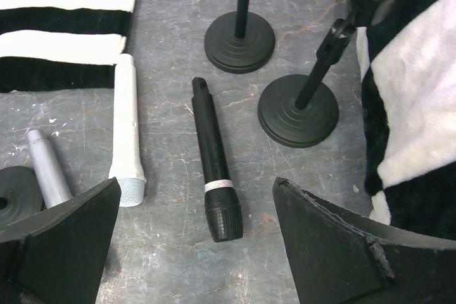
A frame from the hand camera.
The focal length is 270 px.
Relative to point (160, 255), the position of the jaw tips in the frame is higher.
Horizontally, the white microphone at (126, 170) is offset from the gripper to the left.
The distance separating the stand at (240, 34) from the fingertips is 33.5 cm.
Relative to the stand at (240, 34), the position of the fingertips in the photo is lower.
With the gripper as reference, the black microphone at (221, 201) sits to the right.
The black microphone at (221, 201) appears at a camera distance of 32.6 cm.
